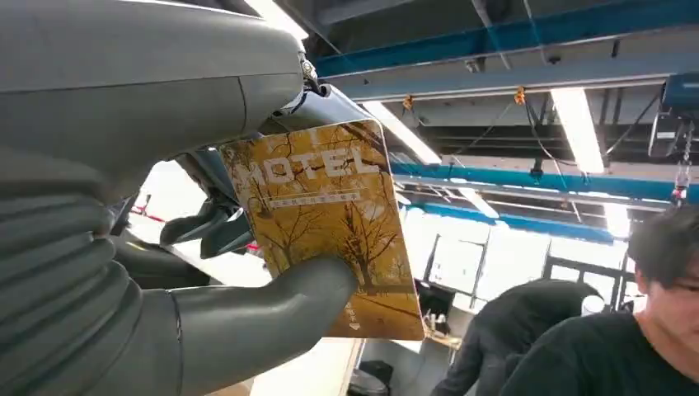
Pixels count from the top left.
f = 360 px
Q1. How far is the point at (x=133, y=263) from where the picture was taken? Roughly is fine. Tell me briefly.
A1. 68 cm or so.

Q2. What's the camera depth reading for the point at (x=125, y=256)? Roughly is fine. Tell me briefly.
A2. Looks like 69 cm.

Q3. 170 cm — is the point at (x=442, y=327) closer than that to the camera?
A3. no

Q4. How far off is the point at (x=125, y=256) from the point at (x=442, y=327)? Roughly is fine. Tell me briefly.
A4. Approximately 212 cm.

